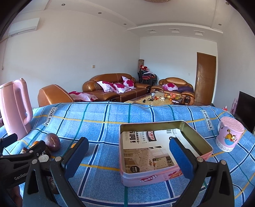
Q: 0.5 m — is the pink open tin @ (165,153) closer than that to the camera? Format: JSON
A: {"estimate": true}
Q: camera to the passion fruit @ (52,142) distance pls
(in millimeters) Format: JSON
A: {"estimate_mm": 173}
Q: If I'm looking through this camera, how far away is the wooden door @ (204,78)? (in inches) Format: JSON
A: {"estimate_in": 114.5}
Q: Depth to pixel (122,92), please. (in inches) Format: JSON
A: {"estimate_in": 94.7}
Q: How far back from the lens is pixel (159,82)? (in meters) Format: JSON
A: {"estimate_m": 3.609}
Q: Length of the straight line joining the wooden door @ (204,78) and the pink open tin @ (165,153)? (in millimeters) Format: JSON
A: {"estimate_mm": 4244}
